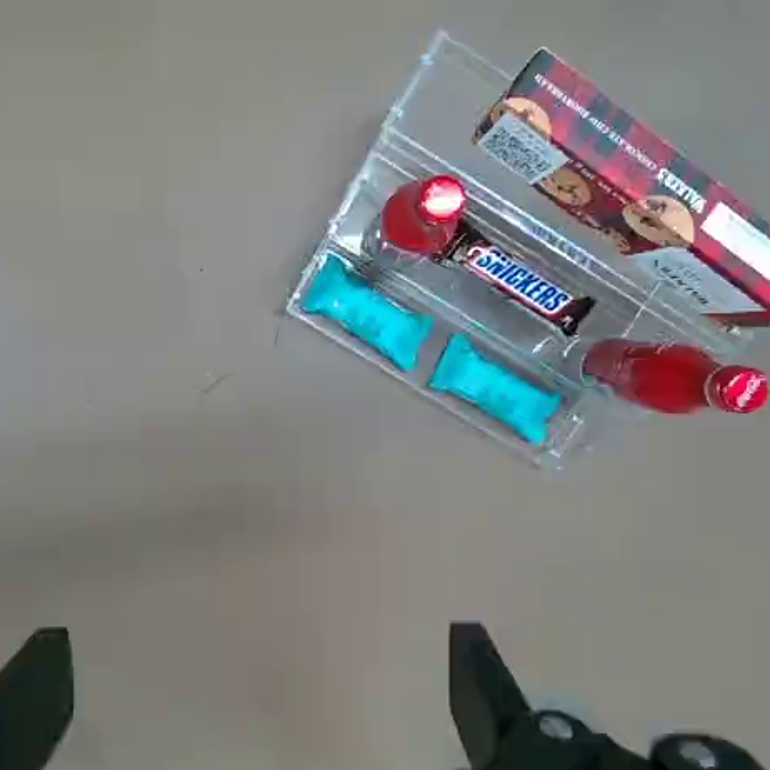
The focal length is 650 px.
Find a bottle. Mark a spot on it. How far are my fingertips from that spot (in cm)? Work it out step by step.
Where the fingertips would meet: pixel (266, 629), depth ≈ 15.6 cm
Bottle: pixel (672, 379), depth ≈ 43.8 cm
Ahead = object depth − fingertip depth = 43.8 − 15.6 = 28.2 cm
Right of the fingertips ≈ 26.2 cm
Down from the fingertips ≈ -7.1 cm
Distance = √(ahead² + right² + down²) = √(28.2² + 26.2² + (-7.1)²) = 39.1 cm
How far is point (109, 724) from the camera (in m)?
0.702
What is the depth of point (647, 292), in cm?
53.4
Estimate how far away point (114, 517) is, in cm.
67.0
